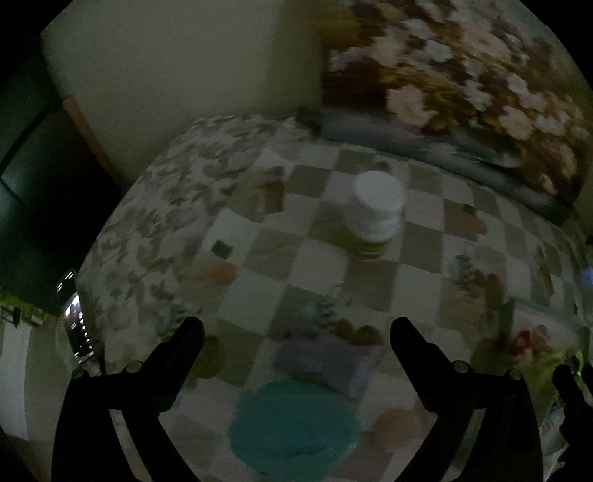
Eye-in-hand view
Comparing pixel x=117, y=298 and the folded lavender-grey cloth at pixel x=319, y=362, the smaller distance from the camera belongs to the folded lavender-grey cloth at pixel x=319, y=362.
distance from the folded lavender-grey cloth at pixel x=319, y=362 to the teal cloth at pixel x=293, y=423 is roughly 88 mm
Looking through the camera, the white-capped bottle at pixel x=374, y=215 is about 195 mm away.
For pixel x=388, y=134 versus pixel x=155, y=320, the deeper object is pixel x=388, y=134.
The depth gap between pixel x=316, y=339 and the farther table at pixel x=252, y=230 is 91 mm.
